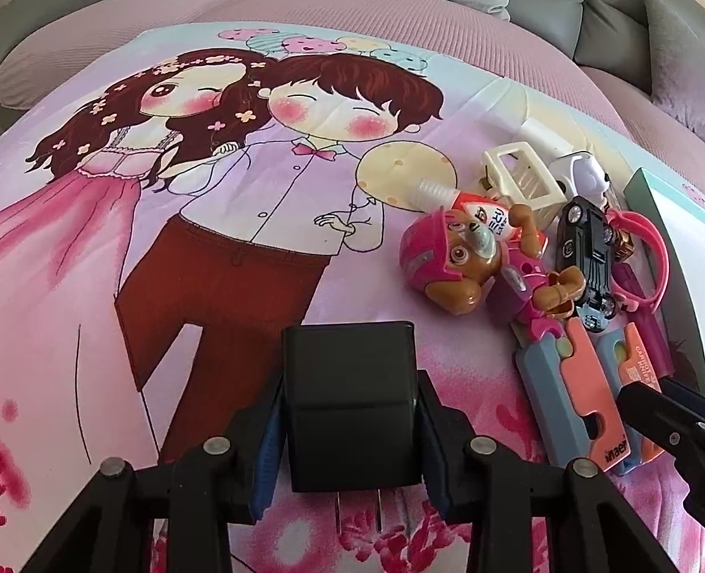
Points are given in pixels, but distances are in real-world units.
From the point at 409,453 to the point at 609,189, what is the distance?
0.242m

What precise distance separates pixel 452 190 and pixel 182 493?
0.561ft

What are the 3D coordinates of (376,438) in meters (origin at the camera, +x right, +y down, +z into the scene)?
(0.007, 0.043, 0.094)

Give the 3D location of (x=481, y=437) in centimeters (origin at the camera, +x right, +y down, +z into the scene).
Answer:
(3.3, 3.8, 7.8)

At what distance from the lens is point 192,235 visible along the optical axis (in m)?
0.152

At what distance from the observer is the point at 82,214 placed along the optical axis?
149mm

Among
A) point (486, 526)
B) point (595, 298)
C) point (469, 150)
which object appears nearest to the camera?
point (486, 526)

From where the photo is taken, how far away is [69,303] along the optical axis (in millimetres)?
121

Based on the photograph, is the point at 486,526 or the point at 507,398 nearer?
the point at 486,526

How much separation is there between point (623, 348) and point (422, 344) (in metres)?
0.105

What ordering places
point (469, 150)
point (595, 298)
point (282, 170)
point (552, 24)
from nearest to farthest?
point (595, 298) → point (282, 170) → point (469, 150) → point (552, 24)

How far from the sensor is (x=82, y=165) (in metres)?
0.171

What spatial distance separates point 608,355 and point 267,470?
5.90 inches

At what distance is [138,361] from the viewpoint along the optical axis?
0.384ft

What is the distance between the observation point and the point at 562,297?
0.405 feet

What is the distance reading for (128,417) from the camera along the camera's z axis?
4.14 inches

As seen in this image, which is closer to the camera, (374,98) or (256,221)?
(256,221)

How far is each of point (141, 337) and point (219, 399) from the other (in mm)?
42

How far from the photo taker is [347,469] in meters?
0.092

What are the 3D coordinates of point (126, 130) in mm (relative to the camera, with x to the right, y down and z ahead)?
(-157, -109, 191)

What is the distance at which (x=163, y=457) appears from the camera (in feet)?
0.330

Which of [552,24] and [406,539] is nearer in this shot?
[406,539]

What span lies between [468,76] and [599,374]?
307 mm
